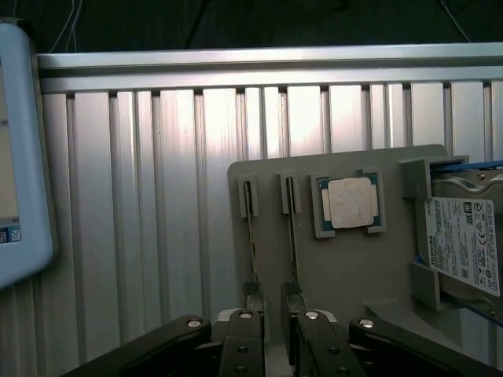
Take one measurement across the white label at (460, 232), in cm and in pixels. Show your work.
Physical size ≈ 6.3 cm
Opposite edges: (458, 198), (464, 283)
Size in pixels = √((464 − 458)² + (283 − 198)²) = 85 px
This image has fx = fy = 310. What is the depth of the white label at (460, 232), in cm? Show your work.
Depth = focal length × physical size ÷ size in pixels = 310 × 6.3 ÷ 85 = 23.0 cm
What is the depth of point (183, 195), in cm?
29.1
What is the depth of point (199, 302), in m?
0.29
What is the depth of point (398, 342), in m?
0.09
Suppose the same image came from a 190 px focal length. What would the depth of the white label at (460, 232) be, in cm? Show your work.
Depth = focal length × physical size ÷ size in pixels = 190 × 6.3 ÷ 85 = 14.1 cm
